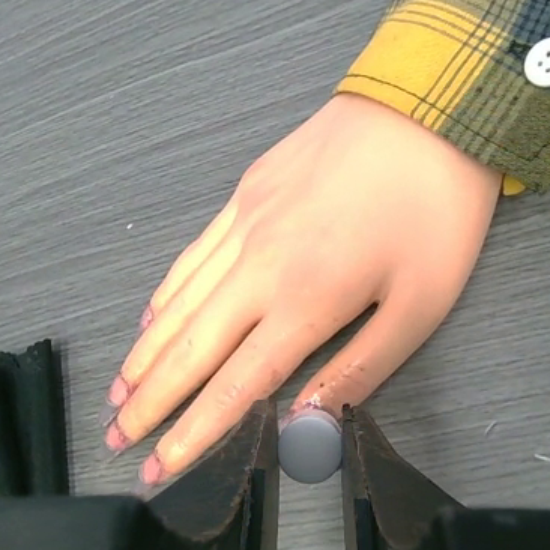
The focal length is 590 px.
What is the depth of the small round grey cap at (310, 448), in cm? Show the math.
Real span ≈ 1.7 cm
Edges: (310, 409), (310, 483)
Span in pixels = 483 − 409 = 74 px
Distance = focal length × real span ÷ span in pixels = 590 × 1.7 ÷ 74 = 13.6 cm
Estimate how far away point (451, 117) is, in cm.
16.4
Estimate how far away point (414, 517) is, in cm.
7.9
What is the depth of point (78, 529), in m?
0.036
